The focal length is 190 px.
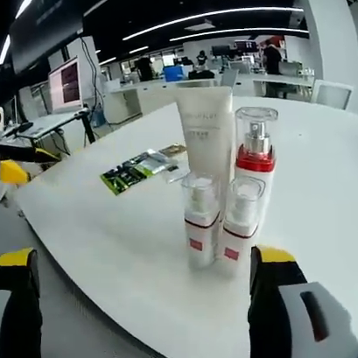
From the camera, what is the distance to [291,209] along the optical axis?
0.260 m

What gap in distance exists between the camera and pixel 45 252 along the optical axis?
24.1 cm

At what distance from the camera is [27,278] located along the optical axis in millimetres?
56

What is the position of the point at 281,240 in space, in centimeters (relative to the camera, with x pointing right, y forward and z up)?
(14.5, 21.9, -8.4)

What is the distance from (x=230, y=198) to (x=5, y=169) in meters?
0.268

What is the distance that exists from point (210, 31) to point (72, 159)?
19.524 feet

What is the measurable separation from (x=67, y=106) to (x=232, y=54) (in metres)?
5.144

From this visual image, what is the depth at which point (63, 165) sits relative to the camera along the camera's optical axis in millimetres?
532

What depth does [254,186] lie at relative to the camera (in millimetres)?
136

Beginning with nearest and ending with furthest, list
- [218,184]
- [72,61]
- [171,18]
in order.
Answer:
[218,184], [72,61], [171,18]

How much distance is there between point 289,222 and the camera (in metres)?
0.240

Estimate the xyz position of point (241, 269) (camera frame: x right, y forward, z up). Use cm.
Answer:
(7.9, 19.7, -10.9)

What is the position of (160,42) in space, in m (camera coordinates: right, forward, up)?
(-0.352, 4.443, 4.075)

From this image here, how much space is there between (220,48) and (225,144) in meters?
5.744

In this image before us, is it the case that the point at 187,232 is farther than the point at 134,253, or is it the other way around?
the point at 134,253

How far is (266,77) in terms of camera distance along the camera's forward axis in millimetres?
2257

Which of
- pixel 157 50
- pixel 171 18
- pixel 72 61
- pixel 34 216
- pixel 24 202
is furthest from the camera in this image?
pixel 157 50

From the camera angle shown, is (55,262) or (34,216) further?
(34,216)

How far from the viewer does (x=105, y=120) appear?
3648mm

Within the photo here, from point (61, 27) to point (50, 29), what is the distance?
74 millimetres

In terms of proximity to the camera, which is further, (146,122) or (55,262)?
(146,122)

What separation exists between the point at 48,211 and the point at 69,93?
0.602 meters

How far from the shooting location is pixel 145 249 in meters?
0.240
